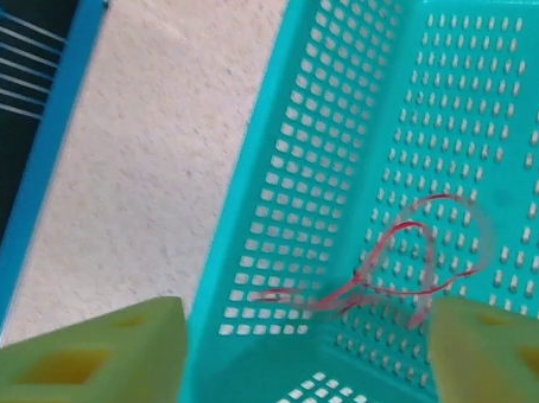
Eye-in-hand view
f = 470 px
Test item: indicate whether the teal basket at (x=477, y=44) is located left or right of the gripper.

right

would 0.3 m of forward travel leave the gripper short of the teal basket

No

